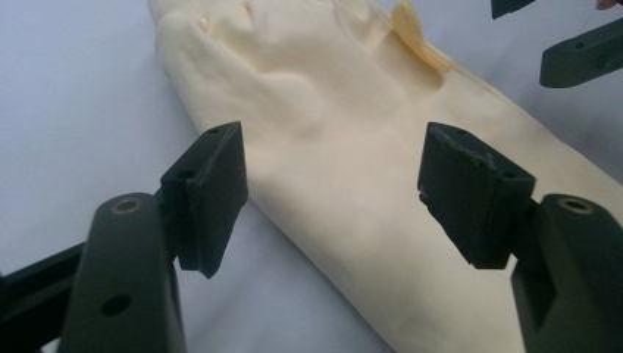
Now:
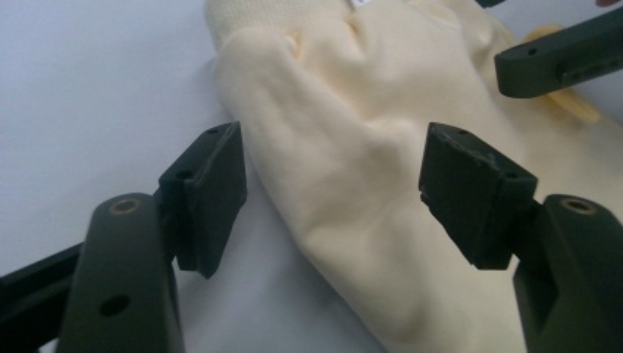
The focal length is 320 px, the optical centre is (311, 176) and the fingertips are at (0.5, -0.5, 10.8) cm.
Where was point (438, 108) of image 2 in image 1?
[318, 65]
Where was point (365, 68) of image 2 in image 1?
[253, 34]
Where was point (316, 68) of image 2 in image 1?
[221, 37]
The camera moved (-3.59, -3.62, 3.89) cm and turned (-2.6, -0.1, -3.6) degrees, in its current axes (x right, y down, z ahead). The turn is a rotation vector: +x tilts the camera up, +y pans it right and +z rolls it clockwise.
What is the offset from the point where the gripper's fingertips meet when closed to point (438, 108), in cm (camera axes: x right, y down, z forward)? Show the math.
Same point in image 1: (318, 65)
Lens distortion: small
Without the rotation = (318, 65) rotated by (2.6, 0.1, 3.6) degrees = (326, 49)
Shift in x = 326 − 438 = -112 px
Pixels from centre = 326 − 311 = 15 px
Depth = (focal length × move right − pixels from centre × move ahead) / shift = (320 × (-3.59) − 15 × 3.89) / (-112) = (-1148.8 − 58.35) / (-112) = -1207.15 / (-112) = 10.8 cm
Right of the camera = (x − centre x) × depth / focal length = (438 − 311) × 10.8 / 320 = 4.3 cm
Down from the camera = (y − centre y) × depth / focal length = (108 − 176) × 10.8 / 320 = -2.3 cm
Offset = (right, down, depth) − fingertips = (4.3, -2.3, 10.8) − (0.5, -0.5, 10.8) = (3.8, -1.8, 0.0) cm
Would closing now pinch that exact spot? maybe
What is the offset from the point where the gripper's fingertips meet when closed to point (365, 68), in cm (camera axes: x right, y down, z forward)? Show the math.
Same point in image 1: (253, 34)
Lens distortion: small
Without the rotation = (253, 34) rotated by (2.6, 0.1, 3.6) degrees = (262, 13)
Shift in x = 262 − 365 = -103 px
Pixels from centre = 262 − 311 = -49 px
Depth = (focal length × move right − pixels from centre × move ahead) / shift = (320 × (-3.59) − (-49) × 3.89) / (-103) = (-1148.8 − (-190.61)) / (-103) = -958.19 / (-103) = 9.3 cm
Right of the camera = (x − centre x) × depth / focal length = (365 − 311) × 9.3 / 320 = 1.6 cm
Down from the camera = (y − centre y) × depth / focal length = (68 − 176) × 9.3 / 320 = -3.1 cm
Offset = (right, down, depth) − fingertips = (1.6, -3.1, 9.3) − (0.5, -0.5, 10.8) = (1.1, -2.6, -1.5) cm
Would closing now pinch that exact spot? no
